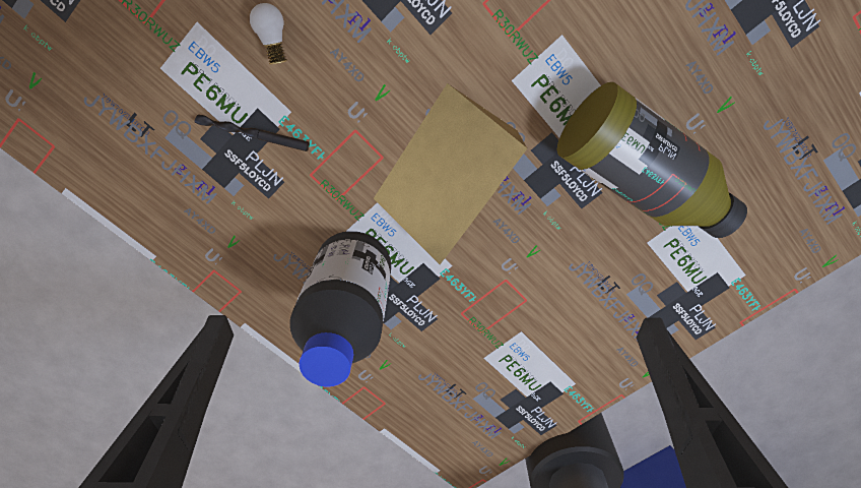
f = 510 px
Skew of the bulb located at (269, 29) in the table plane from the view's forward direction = 10 degrees
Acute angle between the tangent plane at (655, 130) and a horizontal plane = 43 degrees
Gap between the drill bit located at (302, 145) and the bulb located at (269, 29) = 4.7 cm
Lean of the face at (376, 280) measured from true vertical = 0 degrees
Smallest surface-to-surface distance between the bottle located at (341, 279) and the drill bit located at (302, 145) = 6.8 cm
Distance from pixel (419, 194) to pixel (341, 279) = 8.2 cm
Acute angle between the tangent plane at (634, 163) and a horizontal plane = 7 degrees
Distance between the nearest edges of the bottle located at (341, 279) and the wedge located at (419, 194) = 2.7 cm
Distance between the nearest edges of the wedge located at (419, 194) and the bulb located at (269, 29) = 9.6 cm
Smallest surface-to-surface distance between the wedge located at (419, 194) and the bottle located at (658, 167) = 2.5 cm
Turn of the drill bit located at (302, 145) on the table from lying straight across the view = 15 degrees
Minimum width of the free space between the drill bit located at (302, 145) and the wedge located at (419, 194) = 5.8 cm
